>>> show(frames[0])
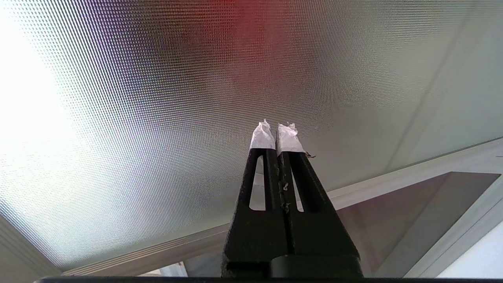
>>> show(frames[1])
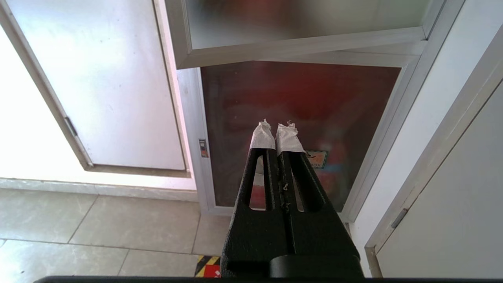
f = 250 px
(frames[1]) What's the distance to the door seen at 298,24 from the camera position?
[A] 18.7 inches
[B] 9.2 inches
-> A
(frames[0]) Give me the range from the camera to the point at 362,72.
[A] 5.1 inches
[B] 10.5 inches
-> B
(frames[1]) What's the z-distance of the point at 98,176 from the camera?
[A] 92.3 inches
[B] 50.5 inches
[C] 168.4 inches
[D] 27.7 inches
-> B
